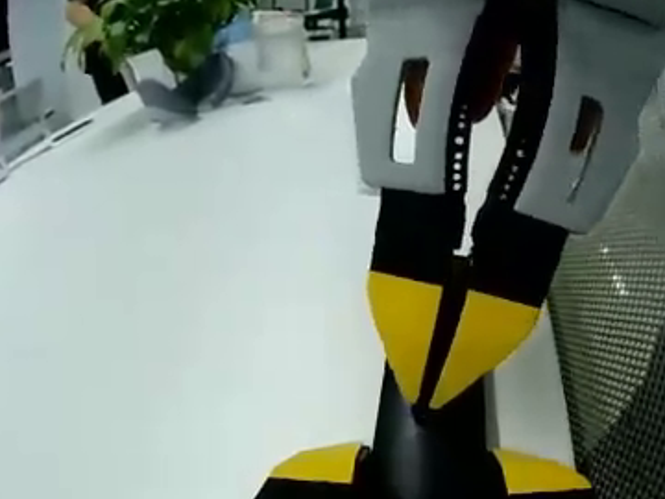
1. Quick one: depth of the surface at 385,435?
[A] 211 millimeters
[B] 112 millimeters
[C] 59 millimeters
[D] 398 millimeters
B
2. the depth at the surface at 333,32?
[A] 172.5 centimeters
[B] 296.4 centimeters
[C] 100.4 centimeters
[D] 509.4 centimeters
A
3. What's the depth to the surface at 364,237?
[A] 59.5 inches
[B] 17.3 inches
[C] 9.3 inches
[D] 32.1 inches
C
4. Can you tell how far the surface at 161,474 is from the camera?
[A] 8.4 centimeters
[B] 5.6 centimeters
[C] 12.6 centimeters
C
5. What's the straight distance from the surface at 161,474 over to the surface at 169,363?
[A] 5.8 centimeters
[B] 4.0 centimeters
A
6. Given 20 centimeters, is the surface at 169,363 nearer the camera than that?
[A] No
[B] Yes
B
